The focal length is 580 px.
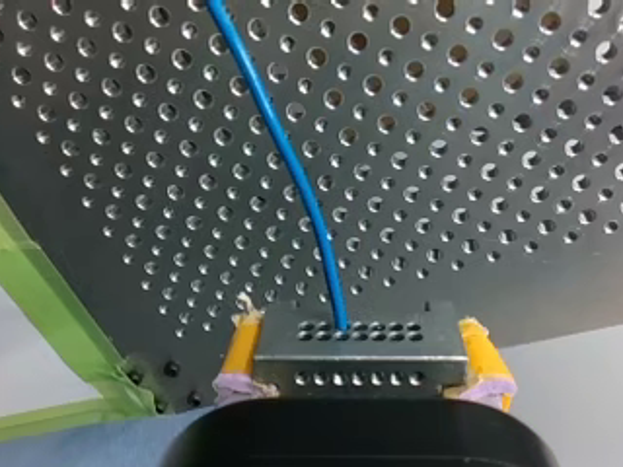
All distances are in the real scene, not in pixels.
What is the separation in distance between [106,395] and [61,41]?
0.253 m

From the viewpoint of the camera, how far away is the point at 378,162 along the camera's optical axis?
0.293 meters

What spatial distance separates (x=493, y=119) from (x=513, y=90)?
1.5 centimetres

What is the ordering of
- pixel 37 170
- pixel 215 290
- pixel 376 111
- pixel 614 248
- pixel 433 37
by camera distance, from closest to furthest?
pixel 433 37, pixel 376 111, pixel 614 248, pixel 37 170, pixel 215 290

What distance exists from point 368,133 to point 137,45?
0.374ft

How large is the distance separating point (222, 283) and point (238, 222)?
0.045 m

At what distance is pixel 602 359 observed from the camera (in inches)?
13.45

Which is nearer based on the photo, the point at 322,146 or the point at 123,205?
the point at 322,146

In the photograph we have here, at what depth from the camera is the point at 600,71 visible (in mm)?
253

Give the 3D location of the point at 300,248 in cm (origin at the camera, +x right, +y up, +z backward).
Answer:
(-0.6, -0.8, -32.8)

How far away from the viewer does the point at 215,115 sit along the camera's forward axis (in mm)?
292

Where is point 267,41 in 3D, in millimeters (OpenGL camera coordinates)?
(-19, 86, -269)

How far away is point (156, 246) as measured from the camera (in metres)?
0.343

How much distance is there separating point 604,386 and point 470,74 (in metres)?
0.220

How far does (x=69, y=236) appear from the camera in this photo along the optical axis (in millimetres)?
347

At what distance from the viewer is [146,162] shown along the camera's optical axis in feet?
1.024

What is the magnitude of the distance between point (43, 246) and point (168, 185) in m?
0.093

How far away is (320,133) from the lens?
11.37 inches

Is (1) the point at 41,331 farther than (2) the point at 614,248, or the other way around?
(1) the point at 41,331

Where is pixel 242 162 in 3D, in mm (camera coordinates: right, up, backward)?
(-35, 36, -304)

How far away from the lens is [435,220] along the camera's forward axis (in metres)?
0.306

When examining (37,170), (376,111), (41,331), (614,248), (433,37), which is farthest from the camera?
(41,331)

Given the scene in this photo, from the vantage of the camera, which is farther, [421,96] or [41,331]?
[41,331]
